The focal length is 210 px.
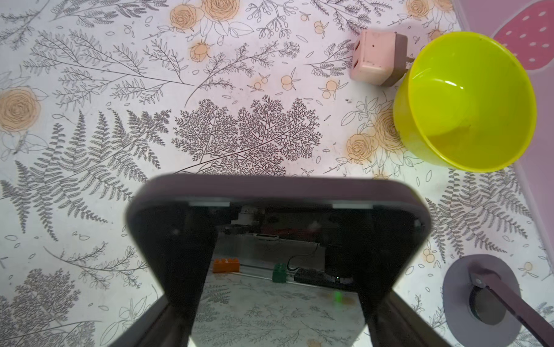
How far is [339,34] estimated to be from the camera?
0.725 ft

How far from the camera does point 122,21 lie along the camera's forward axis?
0.680ft

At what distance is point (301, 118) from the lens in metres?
0.210

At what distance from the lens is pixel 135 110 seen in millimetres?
201

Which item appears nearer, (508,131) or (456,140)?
(508,131)

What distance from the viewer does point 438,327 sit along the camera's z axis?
0.657 feet

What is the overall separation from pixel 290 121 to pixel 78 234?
0.217 meters

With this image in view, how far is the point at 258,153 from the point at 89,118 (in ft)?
0.536

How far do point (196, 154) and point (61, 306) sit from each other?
6.51 inches

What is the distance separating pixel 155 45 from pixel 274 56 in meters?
0.121

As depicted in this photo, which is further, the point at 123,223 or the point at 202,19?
the point at 202,19

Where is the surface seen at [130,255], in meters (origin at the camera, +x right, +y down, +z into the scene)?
(-0.132, 0.069, 0.189)

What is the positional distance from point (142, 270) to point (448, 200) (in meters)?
0.305

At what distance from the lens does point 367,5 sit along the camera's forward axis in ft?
0.743

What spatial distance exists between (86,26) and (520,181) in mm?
476

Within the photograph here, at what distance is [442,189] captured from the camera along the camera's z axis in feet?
0.698

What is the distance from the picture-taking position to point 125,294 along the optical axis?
0.612ft

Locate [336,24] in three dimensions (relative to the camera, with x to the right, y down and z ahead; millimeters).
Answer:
(66, -153, 222)

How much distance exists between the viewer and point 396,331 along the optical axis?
7.0cm

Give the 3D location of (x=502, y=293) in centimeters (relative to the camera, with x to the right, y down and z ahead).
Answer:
(20.0, 9.9, 18.3)
